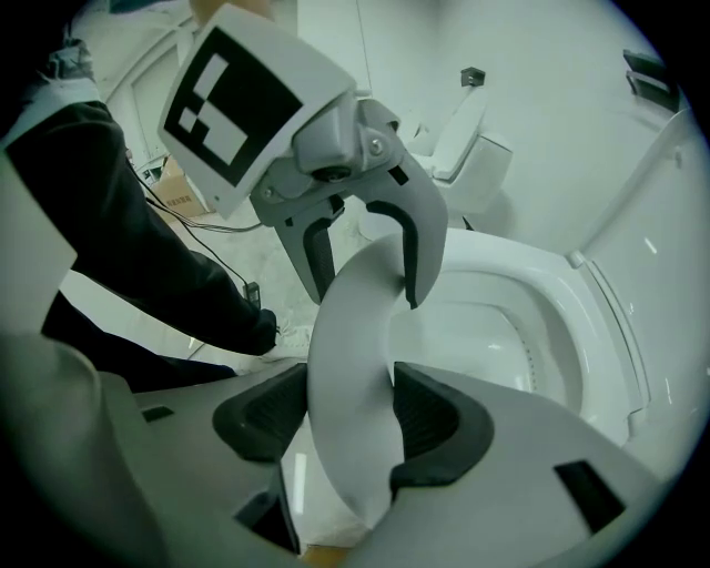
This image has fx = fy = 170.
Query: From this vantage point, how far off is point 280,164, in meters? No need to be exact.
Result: 0.08 m.
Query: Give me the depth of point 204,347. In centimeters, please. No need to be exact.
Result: 55 cm.
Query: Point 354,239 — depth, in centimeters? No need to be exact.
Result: 93 cm.
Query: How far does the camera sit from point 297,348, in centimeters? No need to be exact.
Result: 52 cm.
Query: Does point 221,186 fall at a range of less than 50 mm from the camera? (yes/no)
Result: No.
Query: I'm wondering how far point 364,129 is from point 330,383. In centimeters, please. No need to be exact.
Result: 13 cm.
